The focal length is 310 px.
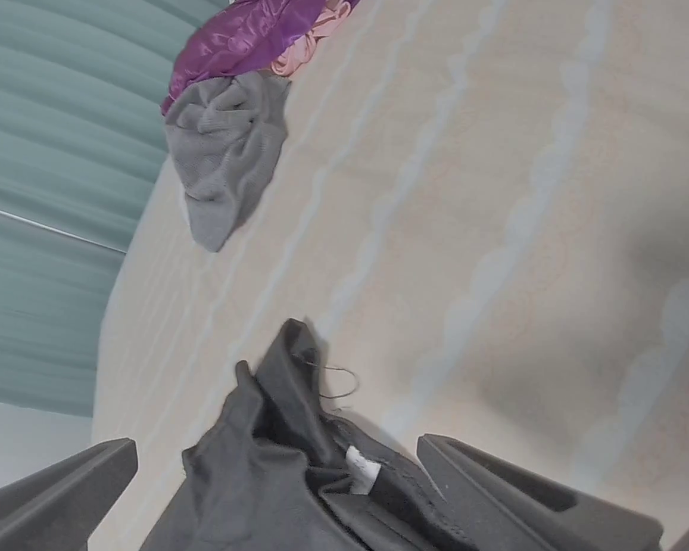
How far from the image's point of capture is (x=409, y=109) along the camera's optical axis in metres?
0.204

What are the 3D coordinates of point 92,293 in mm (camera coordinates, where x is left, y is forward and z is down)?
(1433, 1390, 95)

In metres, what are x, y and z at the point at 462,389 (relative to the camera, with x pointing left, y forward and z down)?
(-0.054, 0.132, 0.049)

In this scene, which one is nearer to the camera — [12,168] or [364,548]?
[364,548]

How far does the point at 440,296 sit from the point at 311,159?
17.9 centimetres

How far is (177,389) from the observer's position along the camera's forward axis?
333 mm

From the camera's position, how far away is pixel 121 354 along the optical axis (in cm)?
65.1

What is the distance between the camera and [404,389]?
0.496 ft

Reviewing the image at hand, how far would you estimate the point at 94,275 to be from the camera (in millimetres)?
1351

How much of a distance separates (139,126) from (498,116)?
5.044ft

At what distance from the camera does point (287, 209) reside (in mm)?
272

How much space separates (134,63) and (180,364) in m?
1.414

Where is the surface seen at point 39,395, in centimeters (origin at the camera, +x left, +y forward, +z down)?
(218.3, 144.0, 88.4)

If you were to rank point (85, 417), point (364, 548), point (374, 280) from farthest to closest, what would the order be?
point (85, 417) → point (374, 280) → point (364, 548)

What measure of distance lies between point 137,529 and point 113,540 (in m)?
0.199

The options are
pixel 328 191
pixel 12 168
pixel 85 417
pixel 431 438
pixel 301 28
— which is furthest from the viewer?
pixel 85 417

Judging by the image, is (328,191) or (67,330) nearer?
(328,191)

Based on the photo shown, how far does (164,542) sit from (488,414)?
34.3 centimetres

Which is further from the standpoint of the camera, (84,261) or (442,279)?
(84,261)

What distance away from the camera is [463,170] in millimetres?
164

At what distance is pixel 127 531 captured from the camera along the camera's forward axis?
0.336 m

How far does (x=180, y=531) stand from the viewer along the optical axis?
0.209 metres

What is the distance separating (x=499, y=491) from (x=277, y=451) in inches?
5.56
